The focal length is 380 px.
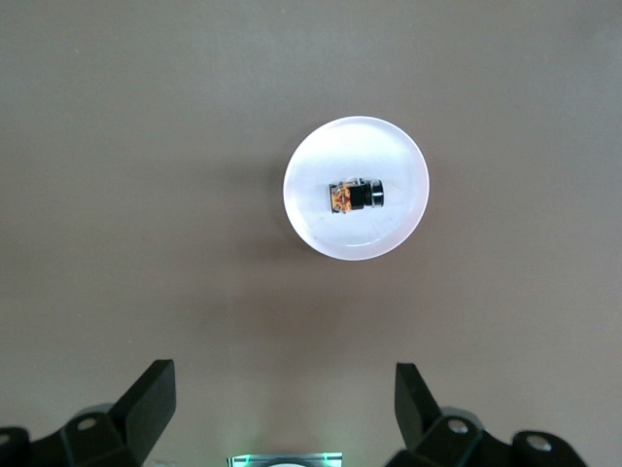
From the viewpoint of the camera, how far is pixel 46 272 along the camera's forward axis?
0.514 metres

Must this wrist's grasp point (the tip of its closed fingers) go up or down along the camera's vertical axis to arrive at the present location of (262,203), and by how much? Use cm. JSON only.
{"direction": "up", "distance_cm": 10.1}

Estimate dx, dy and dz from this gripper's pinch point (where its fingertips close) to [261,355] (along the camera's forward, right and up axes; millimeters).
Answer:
(406, -67, -123)

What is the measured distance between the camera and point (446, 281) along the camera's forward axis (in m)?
0.542

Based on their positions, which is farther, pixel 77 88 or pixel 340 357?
pixel 340 357

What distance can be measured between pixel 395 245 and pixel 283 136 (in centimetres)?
20.3

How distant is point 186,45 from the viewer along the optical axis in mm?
433

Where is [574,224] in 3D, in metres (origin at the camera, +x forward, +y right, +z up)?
(0.522, 0.366, 0.015)

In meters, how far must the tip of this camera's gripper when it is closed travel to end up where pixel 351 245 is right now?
0.355

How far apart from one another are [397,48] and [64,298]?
55.5 centimetres

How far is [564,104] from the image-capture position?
0.470 m

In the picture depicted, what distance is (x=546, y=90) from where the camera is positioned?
0.464 m

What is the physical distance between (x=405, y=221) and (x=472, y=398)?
0.336m

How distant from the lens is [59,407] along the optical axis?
1.923 ft

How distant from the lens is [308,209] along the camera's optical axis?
1.630 feet

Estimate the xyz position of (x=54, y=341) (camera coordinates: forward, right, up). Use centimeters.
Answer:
(54.8, -38.1, -15.6)

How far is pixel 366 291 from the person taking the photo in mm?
542

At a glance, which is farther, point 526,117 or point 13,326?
point 13,326

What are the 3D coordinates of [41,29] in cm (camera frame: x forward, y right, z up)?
(42.3, -30.8, 23.2)

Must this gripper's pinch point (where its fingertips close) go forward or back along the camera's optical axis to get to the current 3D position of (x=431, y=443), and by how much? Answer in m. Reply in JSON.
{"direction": "back", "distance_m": 0.066}

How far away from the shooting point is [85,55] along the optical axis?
432 millimetres

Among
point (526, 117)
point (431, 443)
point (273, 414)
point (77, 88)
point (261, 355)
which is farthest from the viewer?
point (273, 414)

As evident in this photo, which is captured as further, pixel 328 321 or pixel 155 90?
pixel 328 321

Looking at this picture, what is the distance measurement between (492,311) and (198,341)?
441 millimetres

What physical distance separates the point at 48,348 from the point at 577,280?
0.790 meters

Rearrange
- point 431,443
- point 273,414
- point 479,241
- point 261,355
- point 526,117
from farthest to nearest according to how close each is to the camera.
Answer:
point 273,414 → point 261,355 → point 479,241 → point 526,117 → point 431,443

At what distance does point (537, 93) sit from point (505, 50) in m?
0.069
